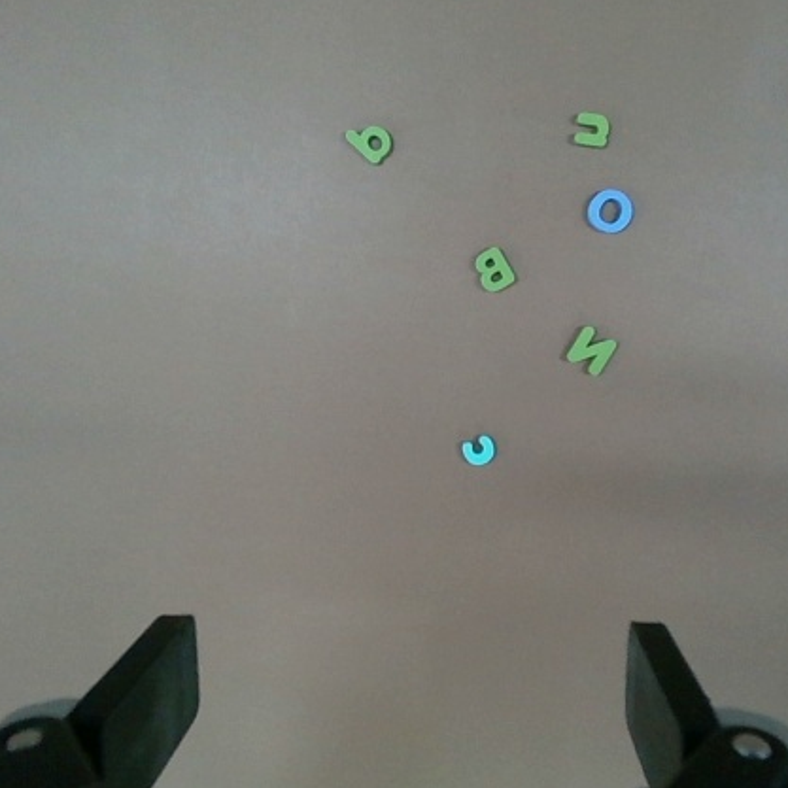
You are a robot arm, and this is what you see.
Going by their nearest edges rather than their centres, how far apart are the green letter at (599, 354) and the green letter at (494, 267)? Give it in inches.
2.6 inches.
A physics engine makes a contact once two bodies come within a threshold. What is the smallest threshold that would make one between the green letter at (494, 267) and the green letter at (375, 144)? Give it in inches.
4.1 inches.
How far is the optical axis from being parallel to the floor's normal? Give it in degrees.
11 deg.
